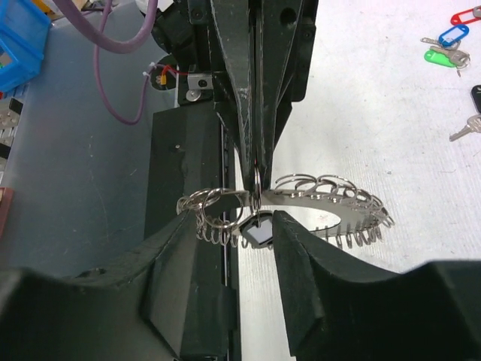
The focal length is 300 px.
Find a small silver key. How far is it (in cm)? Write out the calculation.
Pixel: (456, 56)
Endpoints: (434, 45), (465, 61)
Apparent span = sqrt((465 - 434)**2 + (61 - 45)**2) = 35 px
Real span ~ 4.9 cm
Distance = focal length * real span / apparent span = 300 * 4.9 / 35 = 42.0 cm
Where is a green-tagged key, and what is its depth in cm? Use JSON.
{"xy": [437, 58], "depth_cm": 44.3}
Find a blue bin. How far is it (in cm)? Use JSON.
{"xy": [24, 24], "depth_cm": 71.2}
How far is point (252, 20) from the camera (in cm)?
14.0
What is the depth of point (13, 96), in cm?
73.6
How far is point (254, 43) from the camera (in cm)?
14.0
